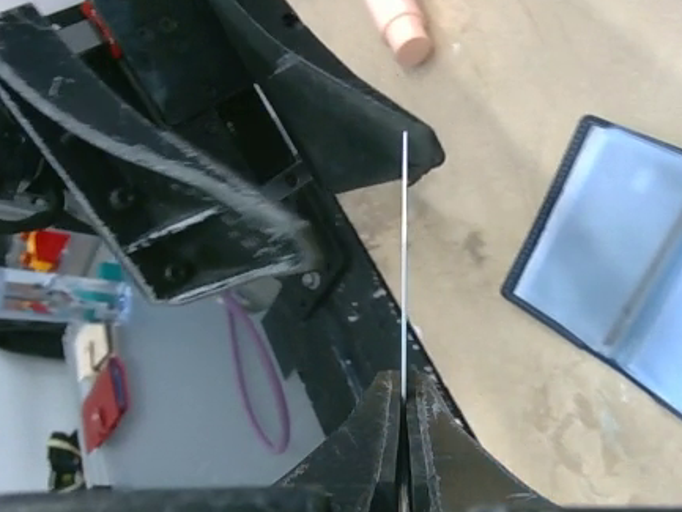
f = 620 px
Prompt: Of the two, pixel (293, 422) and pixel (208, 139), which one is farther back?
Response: pixel (293, 422)

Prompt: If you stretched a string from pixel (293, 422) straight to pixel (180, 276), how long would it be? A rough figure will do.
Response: 285 millimeters

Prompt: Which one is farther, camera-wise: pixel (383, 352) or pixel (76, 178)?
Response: pixel (383, 352)

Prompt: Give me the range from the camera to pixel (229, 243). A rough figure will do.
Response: 196 millimeters

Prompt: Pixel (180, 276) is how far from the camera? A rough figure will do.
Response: 221 millimeters

